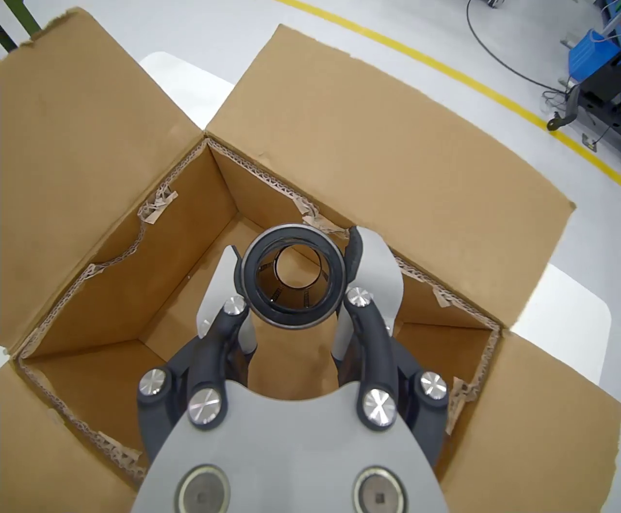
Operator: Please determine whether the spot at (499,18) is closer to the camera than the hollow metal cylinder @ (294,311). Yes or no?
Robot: No.
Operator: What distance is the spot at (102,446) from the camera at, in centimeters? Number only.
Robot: 13.8
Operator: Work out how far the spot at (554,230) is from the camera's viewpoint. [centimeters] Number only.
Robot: 17.2
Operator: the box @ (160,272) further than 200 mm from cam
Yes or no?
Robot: Yes.
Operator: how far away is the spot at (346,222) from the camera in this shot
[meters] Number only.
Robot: 0.187
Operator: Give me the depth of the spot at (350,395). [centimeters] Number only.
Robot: 6.2
